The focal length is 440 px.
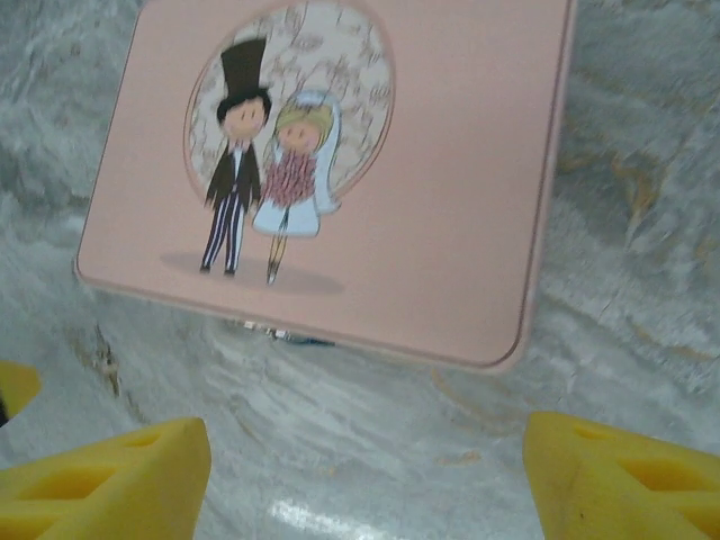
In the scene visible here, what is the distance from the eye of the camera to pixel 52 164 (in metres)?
0.405

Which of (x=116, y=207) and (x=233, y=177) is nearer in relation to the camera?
(x=233, y=177)

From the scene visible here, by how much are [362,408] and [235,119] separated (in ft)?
0.576

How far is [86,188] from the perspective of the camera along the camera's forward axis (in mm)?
383

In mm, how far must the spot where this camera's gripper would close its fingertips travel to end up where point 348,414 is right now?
178

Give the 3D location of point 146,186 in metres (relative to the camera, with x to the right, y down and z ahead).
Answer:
(-0.116, -0.046, 0.236)

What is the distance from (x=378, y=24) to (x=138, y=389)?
0.295 metres

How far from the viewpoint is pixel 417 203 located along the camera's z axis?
0.178 meters

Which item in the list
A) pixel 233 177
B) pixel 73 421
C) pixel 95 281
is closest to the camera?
pixel 233 177

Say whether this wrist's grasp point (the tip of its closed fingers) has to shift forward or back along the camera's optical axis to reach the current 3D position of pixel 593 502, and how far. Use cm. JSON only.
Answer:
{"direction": "back", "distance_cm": 2.5}

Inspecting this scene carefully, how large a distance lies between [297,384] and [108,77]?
334 mm

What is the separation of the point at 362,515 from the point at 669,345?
0.611ft

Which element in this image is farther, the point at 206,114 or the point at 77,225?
the point at 77,225

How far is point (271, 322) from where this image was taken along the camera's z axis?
19.5 cm

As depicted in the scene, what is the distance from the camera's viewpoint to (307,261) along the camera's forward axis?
7.58 inches

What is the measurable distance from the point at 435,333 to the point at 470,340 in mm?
13

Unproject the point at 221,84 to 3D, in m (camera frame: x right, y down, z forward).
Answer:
(-0.073, -0.097, 0.227)

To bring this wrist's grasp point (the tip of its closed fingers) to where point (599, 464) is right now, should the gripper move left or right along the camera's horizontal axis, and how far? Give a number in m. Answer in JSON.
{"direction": "right", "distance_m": 0.036}

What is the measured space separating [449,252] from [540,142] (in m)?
0.053

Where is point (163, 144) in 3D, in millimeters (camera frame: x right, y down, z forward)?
(-107, -68, 236)

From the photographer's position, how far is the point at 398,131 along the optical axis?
186mm

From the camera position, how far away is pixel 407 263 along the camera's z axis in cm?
17.5

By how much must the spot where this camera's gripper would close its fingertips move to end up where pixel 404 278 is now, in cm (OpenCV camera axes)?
(1.6, -3.2, 8.2)

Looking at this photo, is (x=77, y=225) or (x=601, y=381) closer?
(x=601, y=381)

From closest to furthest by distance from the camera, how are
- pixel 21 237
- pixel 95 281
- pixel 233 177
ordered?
pixel 233 177 → pixel 95 281 → pixel 21 237

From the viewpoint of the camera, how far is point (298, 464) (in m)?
0.270

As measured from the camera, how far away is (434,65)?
18.4cm
